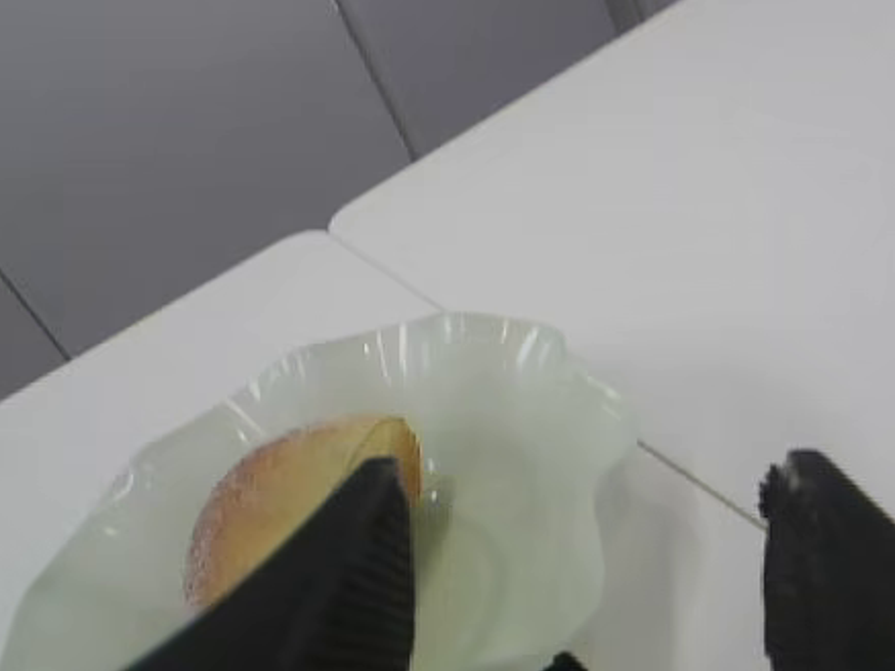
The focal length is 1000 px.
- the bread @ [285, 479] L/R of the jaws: Left
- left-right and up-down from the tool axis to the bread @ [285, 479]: 10.1 centimeters left / 14.1 centimeters down
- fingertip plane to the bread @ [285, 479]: 19.6 centimeters
